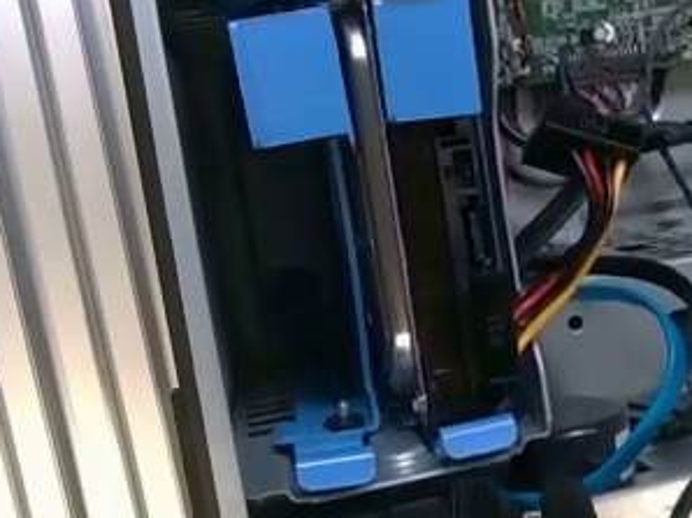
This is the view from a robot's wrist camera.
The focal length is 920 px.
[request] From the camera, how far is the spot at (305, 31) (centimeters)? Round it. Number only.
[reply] 19
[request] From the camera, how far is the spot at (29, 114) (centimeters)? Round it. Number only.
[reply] 34
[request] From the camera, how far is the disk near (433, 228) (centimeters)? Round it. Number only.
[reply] 20
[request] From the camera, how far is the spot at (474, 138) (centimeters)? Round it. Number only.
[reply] 20
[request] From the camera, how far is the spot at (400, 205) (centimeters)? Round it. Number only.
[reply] 20
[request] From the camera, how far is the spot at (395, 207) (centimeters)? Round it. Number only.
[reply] 20
